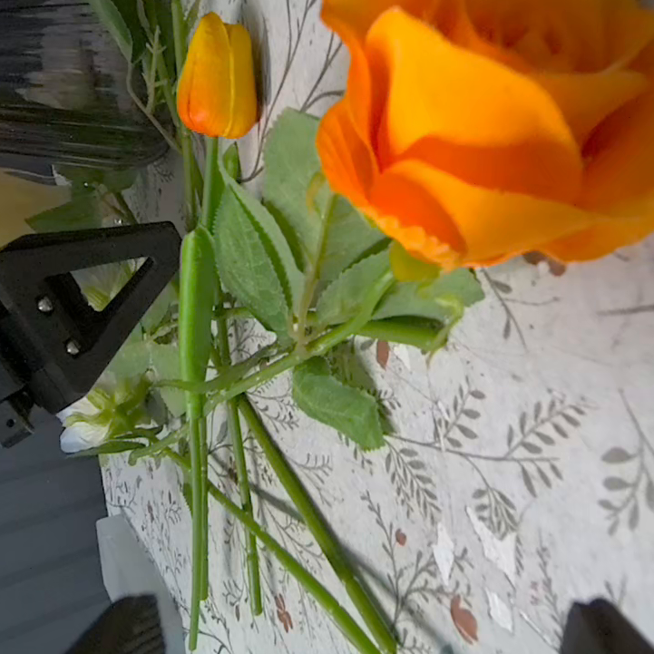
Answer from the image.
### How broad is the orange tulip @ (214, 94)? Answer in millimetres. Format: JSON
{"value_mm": 29}

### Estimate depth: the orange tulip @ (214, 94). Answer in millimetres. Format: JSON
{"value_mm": 242}

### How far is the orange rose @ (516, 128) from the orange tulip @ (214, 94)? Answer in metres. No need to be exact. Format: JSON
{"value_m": 0.18}

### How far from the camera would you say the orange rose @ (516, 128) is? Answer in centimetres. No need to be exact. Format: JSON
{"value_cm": 9}

